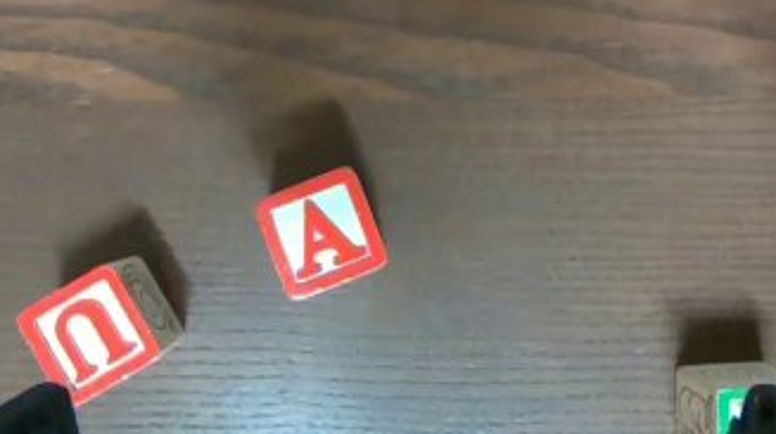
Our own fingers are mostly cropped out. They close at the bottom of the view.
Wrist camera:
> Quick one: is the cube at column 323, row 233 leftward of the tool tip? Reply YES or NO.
YES
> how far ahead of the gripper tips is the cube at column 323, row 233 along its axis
11.4 centimetres
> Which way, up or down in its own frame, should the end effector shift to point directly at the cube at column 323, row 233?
down
